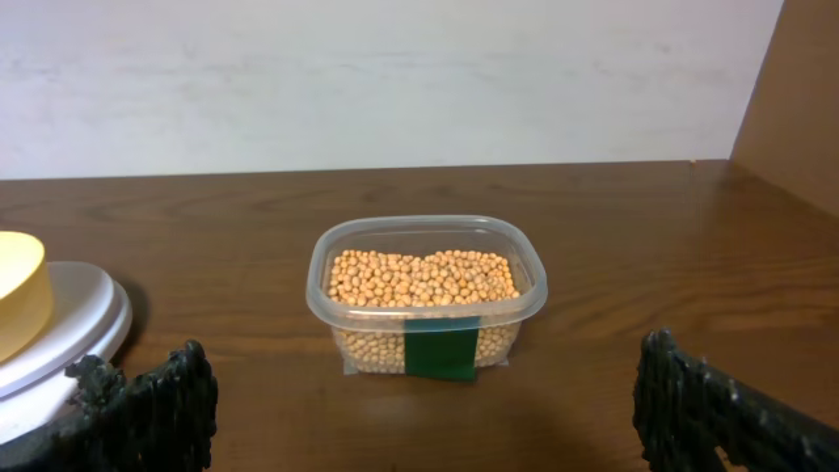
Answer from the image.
Input: Distance of the green label at 439,352 from the lens?
A. 0.466 metres
B. 0.276 metres
Output: B.
Input: Relative to the gripper, is the green label at 439,352 on the left?
A. Yes
B. No
Output: B.
